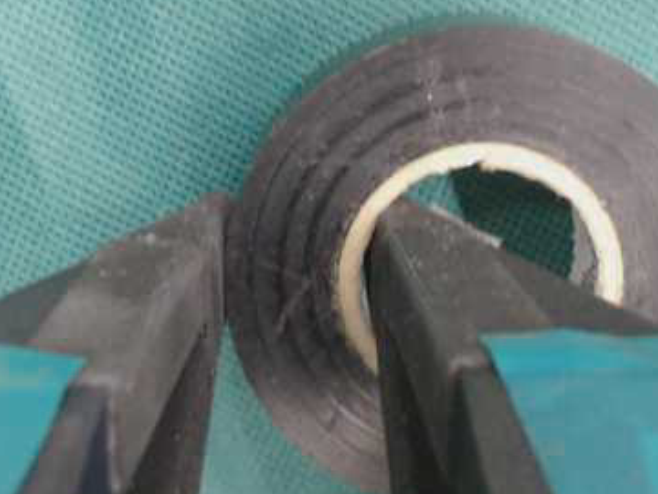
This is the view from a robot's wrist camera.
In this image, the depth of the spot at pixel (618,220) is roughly 133 millimetres.
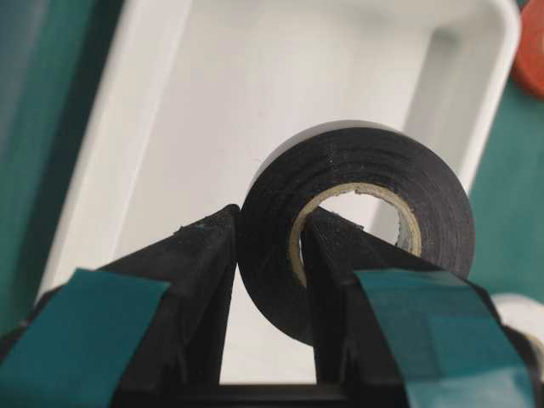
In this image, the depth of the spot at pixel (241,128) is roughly 355 millimetres.
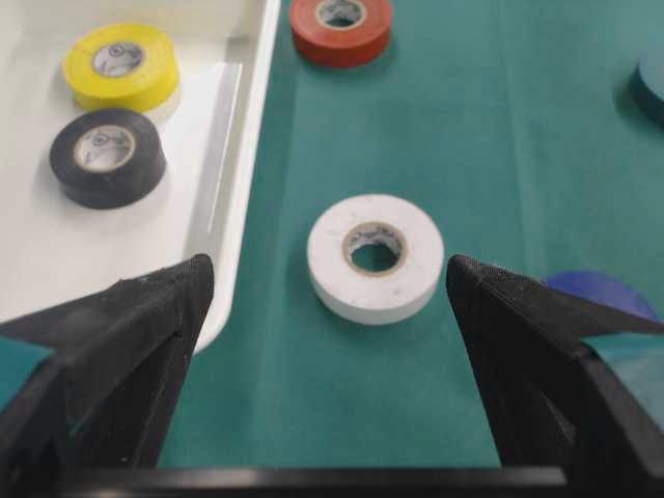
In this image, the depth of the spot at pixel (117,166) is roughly 404 millimetres.
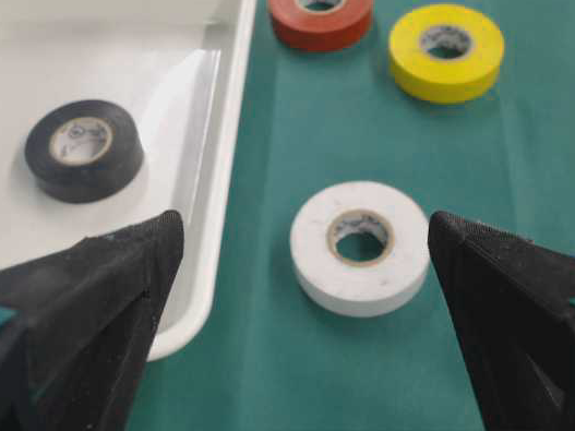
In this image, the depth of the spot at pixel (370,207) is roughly 384 millimetres.
